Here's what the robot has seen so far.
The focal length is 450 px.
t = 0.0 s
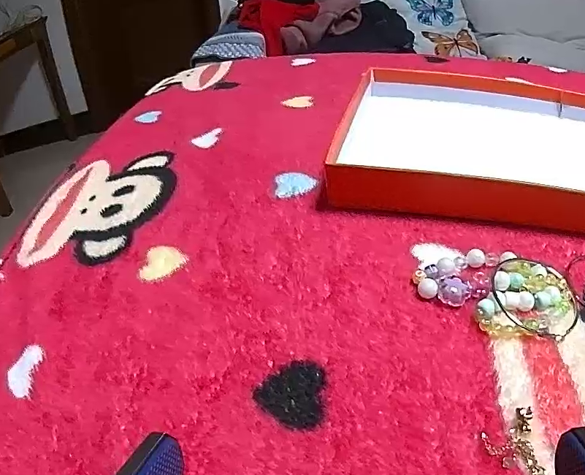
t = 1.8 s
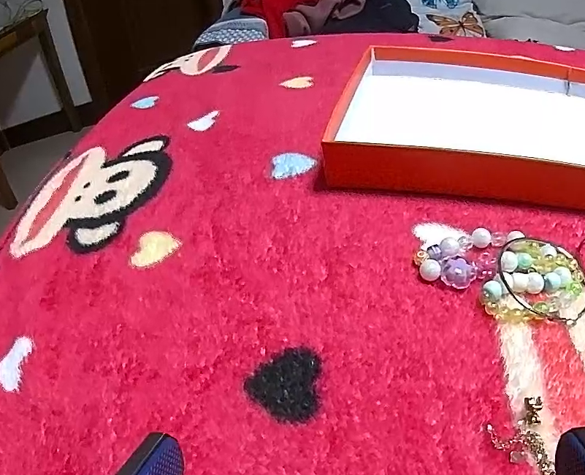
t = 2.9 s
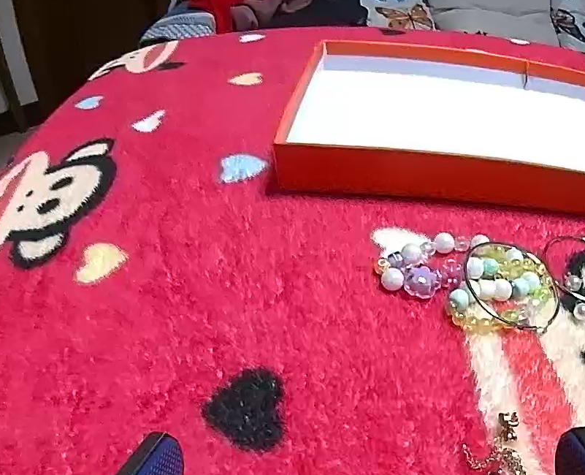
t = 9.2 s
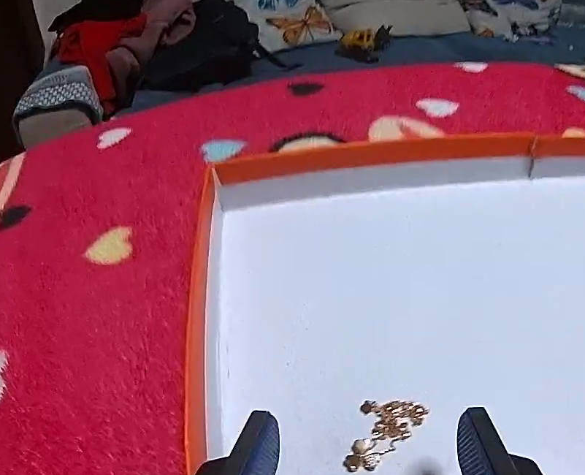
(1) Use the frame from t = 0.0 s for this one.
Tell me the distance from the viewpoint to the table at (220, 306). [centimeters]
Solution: 22.3 cm
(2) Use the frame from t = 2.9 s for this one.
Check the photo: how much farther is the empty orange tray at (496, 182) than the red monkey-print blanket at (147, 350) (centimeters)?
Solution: 3.9 cm
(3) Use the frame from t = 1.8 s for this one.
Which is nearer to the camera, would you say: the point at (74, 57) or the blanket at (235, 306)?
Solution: the blanket at (235, 306)
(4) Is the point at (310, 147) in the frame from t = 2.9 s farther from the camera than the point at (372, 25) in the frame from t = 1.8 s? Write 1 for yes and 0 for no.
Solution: 0
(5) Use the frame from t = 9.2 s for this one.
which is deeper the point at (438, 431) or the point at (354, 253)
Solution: the point at (354, 253)
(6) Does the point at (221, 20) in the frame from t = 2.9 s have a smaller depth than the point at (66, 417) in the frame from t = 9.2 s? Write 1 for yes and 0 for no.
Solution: 0
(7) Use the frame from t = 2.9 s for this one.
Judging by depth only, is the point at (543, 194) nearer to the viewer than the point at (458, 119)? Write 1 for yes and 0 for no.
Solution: 1
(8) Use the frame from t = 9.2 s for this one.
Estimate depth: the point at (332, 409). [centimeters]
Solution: 15.4 cm
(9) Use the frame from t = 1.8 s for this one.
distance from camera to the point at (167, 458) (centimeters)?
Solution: 10.4 cm
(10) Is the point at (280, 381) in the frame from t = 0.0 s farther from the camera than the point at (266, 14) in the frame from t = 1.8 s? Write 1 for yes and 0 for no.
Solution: 0
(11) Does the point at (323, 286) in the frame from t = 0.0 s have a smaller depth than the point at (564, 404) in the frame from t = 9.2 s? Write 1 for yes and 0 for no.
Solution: 0
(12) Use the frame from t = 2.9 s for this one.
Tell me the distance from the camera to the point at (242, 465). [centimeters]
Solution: 13.8 cm
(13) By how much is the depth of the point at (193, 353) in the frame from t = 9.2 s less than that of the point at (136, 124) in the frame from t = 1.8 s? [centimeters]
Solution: 25.6 cm
